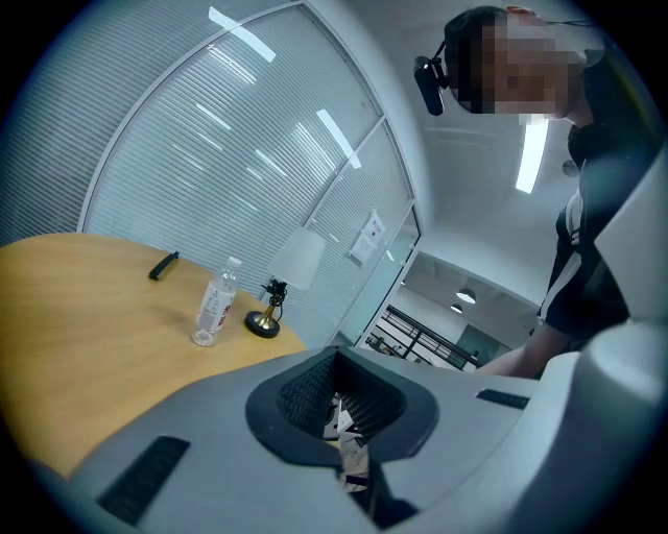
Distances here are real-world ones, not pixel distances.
- how far is it the spot at (x=396, y=187) to the spot at (x=272, y=162)
Roughly is fine. Use a full sentence.
- The distance from the spot at (x=396, y=187) to the spot at (x=272, y=162) is 132 centimeters.
- At what distance from the camera does the spot at (x=413, y=275) appear? Roughly is fine. Use a full sentence.
- The depth at the spot at (x=413, y=275) is 397 centimeters.
- what depth is the spot at (x=397, y=322) at
Roughly is fine. Use a full sentence.
- Relative to the camera, the spot at (x=397, y=322) sits at a depth of 321 centimeters.
- Which sits further from the lens, the spot at (x=302, y=322) or the spot at (x=272, y=162)? Use a full sentence.
- As for the spot at (x=272, y=162) and the spot at (x=302, y=322), the farther away is the spot at (x=302, y=322).
